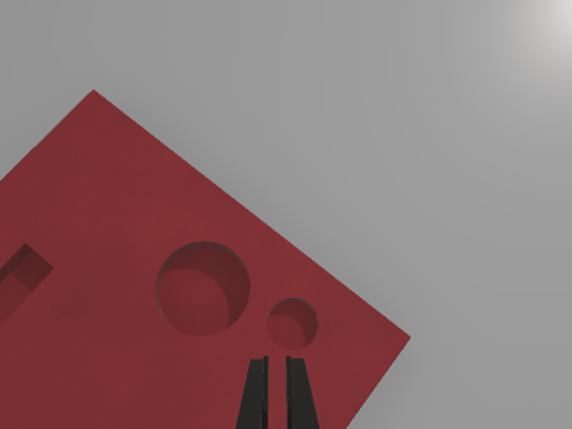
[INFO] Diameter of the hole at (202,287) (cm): 3.7
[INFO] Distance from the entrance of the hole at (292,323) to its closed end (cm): 0.6
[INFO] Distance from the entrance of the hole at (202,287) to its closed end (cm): 1.0
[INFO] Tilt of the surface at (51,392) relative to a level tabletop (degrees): 0
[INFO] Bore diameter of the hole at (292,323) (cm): 2.0
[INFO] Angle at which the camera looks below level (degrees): 74
